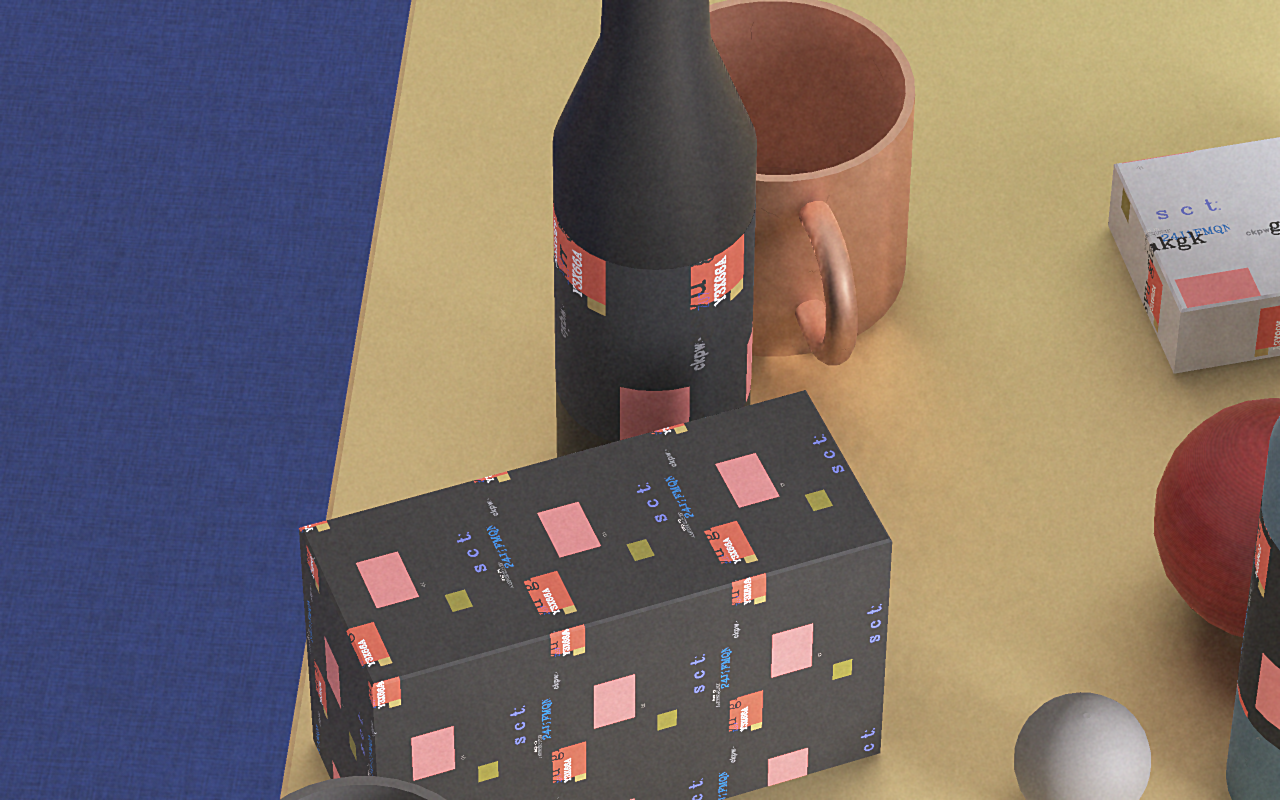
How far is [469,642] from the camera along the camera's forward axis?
137.2cm

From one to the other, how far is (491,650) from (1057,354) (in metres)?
0.289

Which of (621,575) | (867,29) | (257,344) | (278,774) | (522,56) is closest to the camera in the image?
(621,575)

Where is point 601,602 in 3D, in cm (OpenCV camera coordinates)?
(-1.1, 5.7, 138.3)

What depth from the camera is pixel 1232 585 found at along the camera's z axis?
4.787ft

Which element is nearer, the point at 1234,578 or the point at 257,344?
the point at 1234,578

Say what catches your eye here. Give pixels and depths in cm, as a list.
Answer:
- box (609, 620): 137.9 cm

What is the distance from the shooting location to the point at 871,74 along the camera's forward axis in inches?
62.65

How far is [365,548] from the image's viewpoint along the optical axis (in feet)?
4.584

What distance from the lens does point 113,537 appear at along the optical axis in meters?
2.373

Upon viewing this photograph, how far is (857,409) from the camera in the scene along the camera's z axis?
156.7 centimetres

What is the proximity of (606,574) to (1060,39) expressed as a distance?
14.95 inches

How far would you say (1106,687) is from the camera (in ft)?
4.873

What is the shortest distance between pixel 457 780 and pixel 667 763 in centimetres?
6.7

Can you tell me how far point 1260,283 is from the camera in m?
1.567

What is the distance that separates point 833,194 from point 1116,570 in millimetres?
146

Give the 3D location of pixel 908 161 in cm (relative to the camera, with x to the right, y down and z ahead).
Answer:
(8.5, -7.5, 156.7)

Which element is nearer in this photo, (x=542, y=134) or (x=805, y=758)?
(x=805, y=758)
